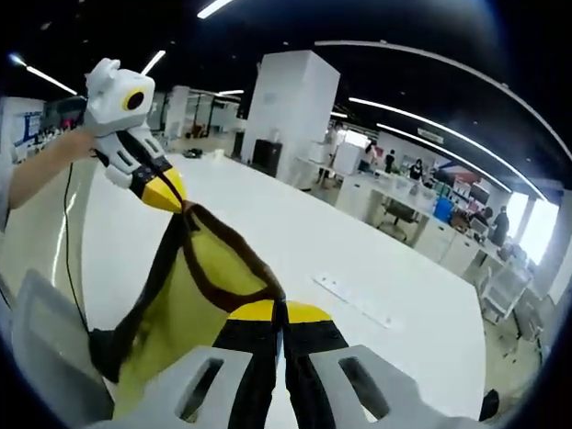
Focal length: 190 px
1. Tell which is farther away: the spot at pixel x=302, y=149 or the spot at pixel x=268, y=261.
It would be the spot at pixel x=302, y=149.
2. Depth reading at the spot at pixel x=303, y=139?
301 cm from the camera.
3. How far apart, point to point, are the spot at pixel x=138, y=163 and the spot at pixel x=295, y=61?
I'd say 327 cm.
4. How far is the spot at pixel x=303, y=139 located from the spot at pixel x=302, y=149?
Straight line: 17 cm.
